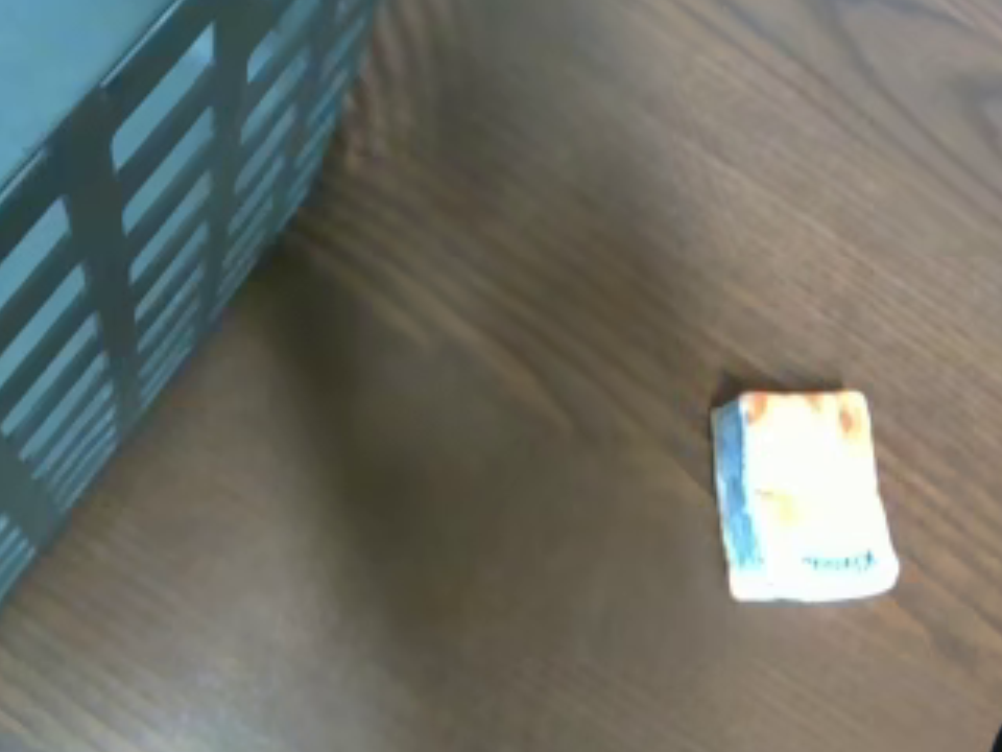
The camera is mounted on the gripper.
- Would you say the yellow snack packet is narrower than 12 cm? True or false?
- true
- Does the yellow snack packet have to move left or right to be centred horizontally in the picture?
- left
